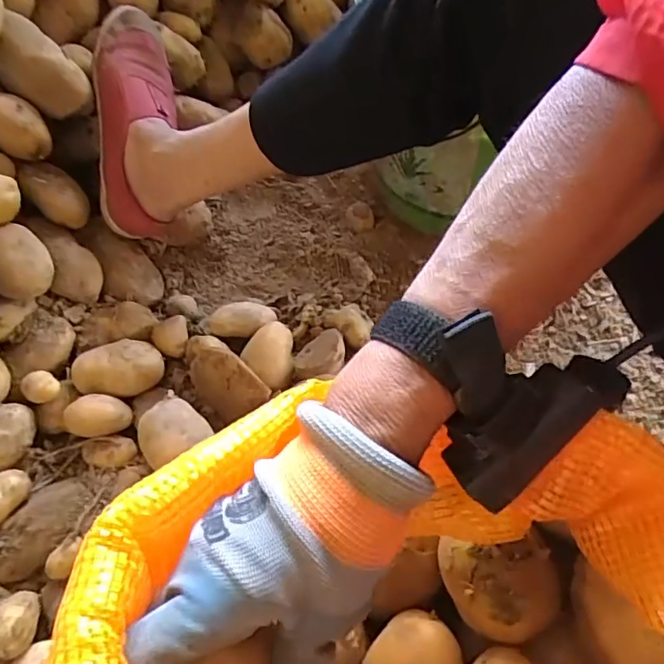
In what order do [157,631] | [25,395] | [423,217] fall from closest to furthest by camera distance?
[157,631] → [25,395] → [423,217]

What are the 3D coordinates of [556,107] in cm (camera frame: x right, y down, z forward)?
(9.4, -9.4, 22.3)

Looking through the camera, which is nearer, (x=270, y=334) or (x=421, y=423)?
(x=421, y=423)

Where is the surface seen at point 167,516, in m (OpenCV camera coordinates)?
(-0.070, 0.078, 0.226)

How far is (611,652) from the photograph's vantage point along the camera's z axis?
259 mm

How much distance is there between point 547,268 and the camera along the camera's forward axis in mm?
220

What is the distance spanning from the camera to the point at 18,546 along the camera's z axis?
0.473 meters

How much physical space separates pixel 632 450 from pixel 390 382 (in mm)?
116

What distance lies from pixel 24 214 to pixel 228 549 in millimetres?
521

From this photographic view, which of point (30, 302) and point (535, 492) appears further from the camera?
point (30, 302)

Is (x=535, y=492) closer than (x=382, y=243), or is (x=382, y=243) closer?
(x=535, y=492)

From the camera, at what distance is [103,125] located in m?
0.567

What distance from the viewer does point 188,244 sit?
661 mm

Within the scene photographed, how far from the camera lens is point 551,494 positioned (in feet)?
0.826

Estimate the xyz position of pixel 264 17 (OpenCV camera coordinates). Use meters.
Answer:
(-0.088, -0.411, 0.685)

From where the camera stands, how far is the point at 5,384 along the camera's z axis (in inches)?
20.23

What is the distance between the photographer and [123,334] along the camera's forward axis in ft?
1.894

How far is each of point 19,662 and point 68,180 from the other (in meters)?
0.467

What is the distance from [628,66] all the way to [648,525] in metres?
0.195

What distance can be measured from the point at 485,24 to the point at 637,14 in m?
0.171

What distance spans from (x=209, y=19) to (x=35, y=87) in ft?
0.901

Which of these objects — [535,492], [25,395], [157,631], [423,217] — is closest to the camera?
[157,631]

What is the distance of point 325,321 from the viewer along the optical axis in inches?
23.52
